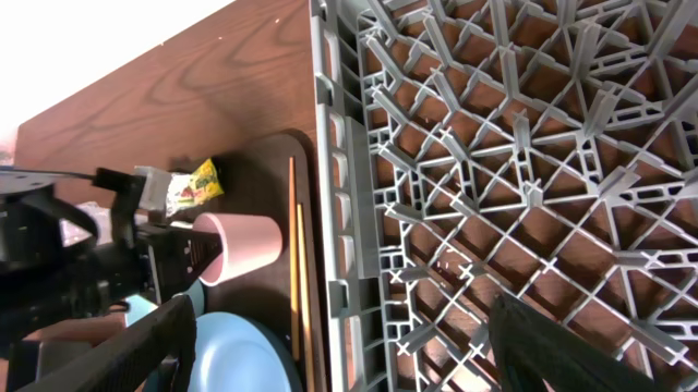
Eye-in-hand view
- Which way is the pinkish cup located at (248, 232), left or right of the gripper jaws?
- Going by the photo, left.
- The pinkish cup located at (248, 232): still ahead of the fingertips after they advance 5 inches in the direction they face? (yes/no)
- Yes
